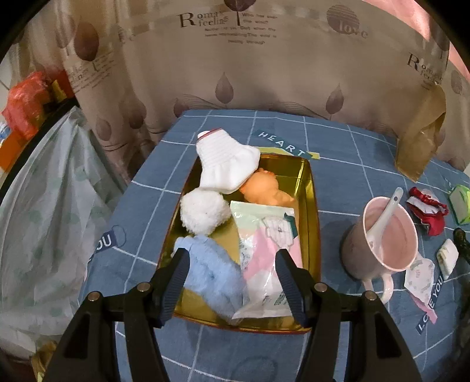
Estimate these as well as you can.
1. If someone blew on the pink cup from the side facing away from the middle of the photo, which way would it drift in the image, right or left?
left
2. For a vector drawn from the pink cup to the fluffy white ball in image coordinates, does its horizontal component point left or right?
left
